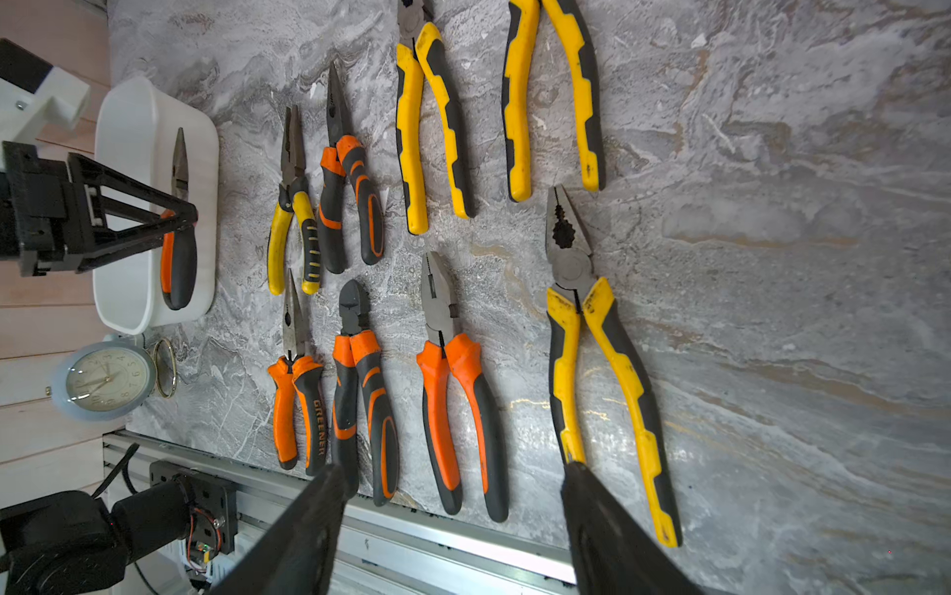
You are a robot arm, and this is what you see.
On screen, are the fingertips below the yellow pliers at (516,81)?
yes
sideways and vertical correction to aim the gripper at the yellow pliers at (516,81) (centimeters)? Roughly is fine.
right: 3 / up: 10
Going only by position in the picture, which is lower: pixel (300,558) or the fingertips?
pixel (300,558)
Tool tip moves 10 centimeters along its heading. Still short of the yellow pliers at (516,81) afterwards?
yes
